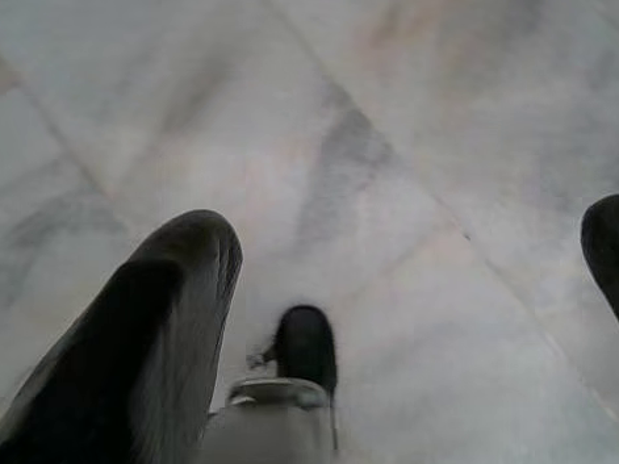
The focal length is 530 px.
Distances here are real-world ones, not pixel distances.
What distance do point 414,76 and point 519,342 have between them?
35.4 centimetres

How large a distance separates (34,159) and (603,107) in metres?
0.732

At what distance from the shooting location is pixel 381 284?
65.2 centimetres

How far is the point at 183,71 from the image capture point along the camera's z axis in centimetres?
68.3

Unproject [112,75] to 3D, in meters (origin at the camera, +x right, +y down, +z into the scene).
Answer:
(-0.257, -0.205, 0.694)

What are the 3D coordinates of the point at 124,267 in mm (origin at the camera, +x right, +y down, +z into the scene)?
(-27, 5, 78)

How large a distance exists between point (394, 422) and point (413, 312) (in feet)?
0.441

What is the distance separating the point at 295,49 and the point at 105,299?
65.1 cm

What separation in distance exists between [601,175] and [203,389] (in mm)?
678

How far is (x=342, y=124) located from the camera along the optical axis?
66.5 centimetres

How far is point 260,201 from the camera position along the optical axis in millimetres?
666

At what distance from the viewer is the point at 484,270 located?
0.645m

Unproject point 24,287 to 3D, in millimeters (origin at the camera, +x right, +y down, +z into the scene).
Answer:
(-357, 69, 681)

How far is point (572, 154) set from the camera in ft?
2.120

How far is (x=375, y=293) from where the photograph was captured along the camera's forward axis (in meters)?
0.652

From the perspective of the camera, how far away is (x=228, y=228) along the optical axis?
0.103 metres

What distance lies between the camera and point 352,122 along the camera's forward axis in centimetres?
66.4

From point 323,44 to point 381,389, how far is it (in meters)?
0.439
